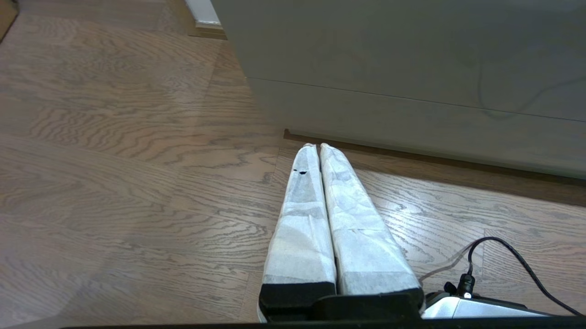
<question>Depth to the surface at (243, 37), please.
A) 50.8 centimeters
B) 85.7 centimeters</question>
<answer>A</answer>
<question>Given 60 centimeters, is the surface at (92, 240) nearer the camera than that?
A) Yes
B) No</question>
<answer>B</answer>
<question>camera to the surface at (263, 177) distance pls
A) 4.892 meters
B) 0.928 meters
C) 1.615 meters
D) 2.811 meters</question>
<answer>B</answer>
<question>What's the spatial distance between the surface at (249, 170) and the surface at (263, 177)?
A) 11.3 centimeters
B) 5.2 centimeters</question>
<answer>B</answer>
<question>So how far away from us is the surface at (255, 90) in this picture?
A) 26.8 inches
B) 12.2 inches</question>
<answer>A</answer>
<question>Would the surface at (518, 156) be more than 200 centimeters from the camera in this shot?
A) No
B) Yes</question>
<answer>A</answer>
